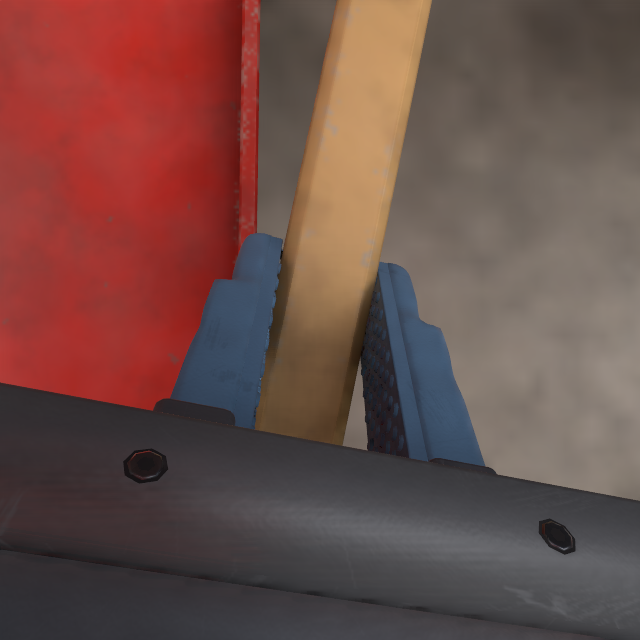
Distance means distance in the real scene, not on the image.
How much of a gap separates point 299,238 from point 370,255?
1.9 centimetres

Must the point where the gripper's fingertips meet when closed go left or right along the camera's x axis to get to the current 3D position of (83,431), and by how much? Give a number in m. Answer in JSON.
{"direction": "left", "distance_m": 0.028}

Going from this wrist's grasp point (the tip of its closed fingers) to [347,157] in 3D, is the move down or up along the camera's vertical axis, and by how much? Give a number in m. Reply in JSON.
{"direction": "up", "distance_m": 0.031}

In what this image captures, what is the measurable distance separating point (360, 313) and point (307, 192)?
3.5 centimetres

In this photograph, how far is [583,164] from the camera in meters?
0.635

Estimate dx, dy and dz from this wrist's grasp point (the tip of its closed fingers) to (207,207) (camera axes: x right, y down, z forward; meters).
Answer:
(-0.058, -0.046, 0.114)

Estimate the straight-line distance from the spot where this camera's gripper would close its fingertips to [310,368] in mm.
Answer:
31

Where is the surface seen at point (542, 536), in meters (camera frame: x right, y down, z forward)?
(0.027, 0.027, 0.064)

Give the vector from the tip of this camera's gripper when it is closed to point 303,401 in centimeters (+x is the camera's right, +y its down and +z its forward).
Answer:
(-0.5, 3.3, -1.9)

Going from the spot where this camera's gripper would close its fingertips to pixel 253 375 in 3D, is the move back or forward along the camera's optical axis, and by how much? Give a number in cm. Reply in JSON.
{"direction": "back", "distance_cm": 5.7}

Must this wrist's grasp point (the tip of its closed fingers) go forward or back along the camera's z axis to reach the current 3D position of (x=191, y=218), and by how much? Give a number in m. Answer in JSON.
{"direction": "forward", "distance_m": 0.113}

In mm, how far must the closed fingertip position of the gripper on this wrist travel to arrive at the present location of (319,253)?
18

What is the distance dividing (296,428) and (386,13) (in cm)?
11.4

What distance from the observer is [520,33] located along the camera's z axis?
631mm

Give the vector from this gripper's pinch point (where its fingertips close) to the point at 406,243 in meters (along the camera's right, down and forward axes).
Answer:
(0.100, -0.077, 0.448)

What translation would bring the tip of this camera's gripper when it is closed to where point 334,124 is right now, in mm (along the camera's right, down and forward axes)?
(3, -40, -15)

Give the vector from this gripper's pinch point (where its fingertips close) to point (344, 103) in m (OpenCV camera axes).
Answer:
(0.006, -0.045, -0.014)

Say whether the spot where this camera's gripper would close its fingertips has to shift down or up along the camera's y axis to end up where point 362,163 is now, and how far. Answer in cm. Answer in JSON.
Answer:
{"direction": "up", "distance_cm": 2.9}

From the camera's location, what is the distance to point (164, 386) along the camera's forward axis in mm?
260

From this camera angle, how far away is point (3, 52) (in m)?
0.257
